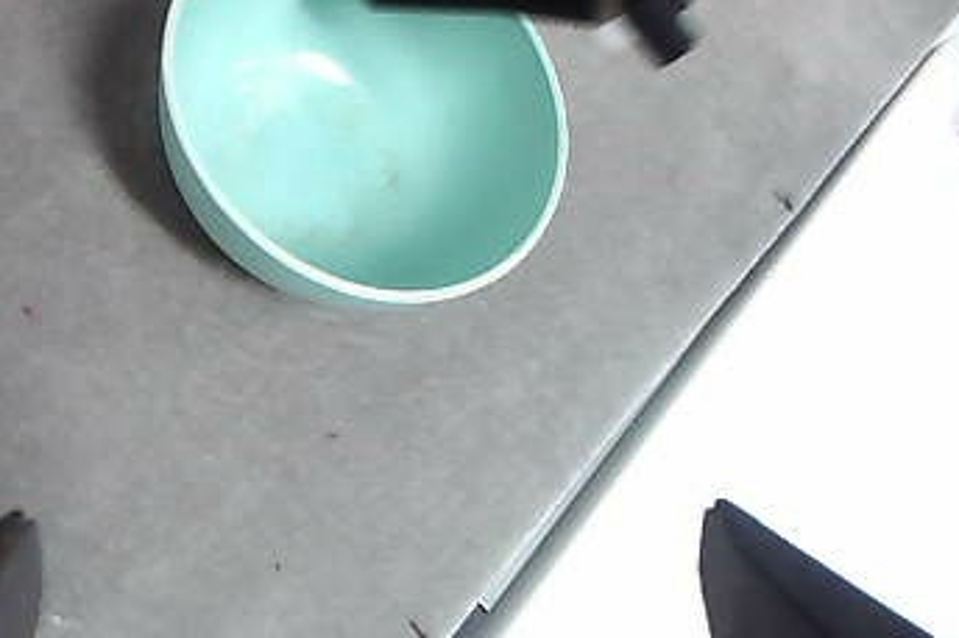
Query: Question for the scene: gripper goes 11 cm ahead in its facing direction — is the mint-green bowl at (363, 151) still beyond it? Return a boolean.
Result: true
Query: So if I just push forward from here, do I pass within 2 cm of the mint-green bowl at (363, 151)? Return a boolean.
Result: false
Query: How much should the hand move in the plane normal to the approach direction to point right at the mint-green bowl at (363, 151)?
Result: left: 0.5 cm / down: 4.3 cm
